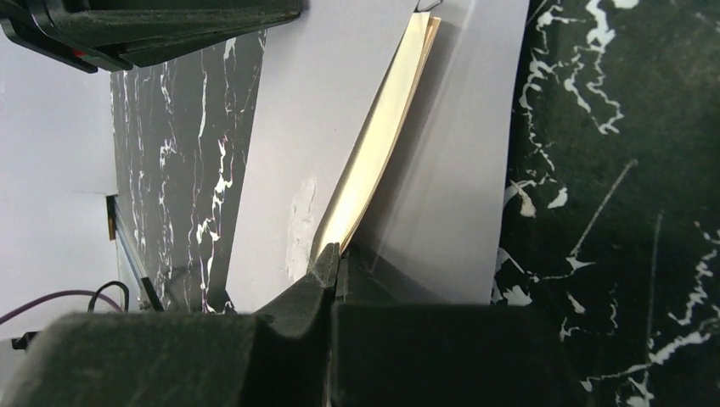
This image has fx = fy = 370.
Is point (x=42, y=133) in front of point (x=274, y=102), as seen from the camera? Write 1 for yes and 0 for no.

0

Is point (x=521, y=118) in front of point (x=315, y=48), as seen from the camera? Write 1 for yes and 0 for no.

1

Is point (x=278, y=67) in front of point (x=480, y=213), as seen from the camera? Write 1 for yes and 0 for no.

0

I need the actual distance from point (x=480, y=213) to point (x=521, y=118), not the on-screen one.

2.8 cm

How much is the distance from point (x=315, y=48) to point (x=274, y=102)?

4.2 cm

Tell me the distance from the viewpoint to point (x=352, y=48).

13.6 cm

